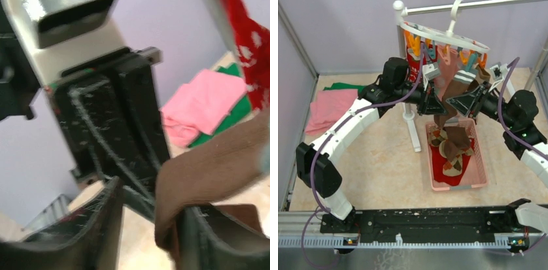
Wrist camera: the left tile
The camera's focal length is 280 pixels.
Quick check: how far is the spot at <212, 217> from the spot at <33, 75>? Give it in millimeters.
221 millimeters.

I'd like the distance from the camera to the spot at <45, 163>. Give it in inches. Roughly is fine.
33 inches.

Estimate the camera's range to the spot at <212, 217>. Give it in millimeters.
93 millimeters.

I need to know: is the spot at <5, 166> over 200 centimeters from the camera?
No.

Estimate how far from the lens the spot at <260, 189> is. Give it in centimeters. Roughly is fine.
50 centimeters.

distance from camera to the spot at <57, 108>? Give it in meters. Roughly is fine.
0.16 meters.

